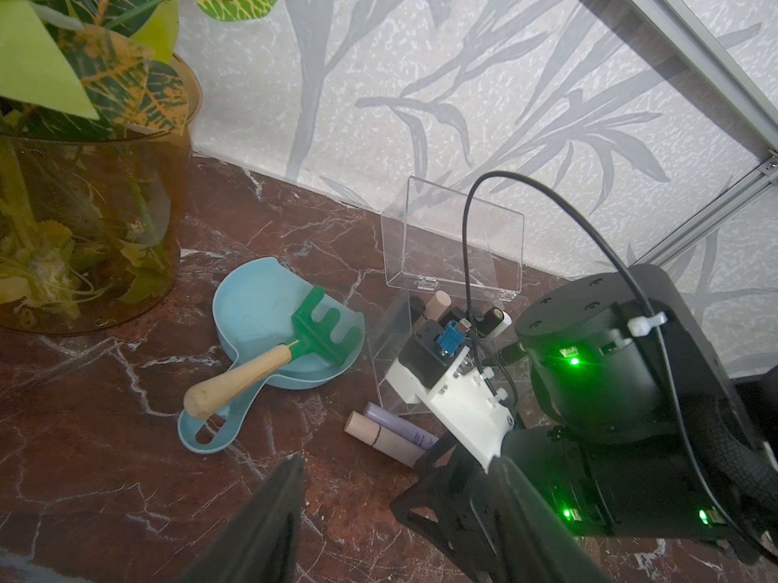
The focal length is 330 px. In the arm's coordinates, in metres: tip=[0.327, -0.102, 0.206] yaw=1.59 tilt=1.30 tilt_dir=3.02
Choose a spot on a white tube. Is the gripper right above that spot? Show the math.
White tube: at (361, 428)
Where the gripper would land: (261, 573)
Offset right in the picture ≈ 0.057 m
Offset up in the picture ≈ 0.096 m
Picture right, in the arm's axes = (cos(yaw), sin(yaw)) = (cos(1.59), sin(1.59)) = (-0.019, 1.000)
Picture up, in the arm's axes = (-sin(yaw), cos(yaw)) = (-1.000, -0.019)
Move = offset right · picture right + offset up · picture up = 0.057 · (-0.019, 1.000) + 0.096 · (-1.000, -0.019) = (-0.097, 0.055) m
New position = tip + move = (0.327, -0.102) + (-0.097, 0.055) = (0.230, -0.047) m
Length of the move = √((-0.097)² + 0.055²) = 0.112 m
Lined up (within 0.02 m)? 0.112 ≥ 0.02, so no
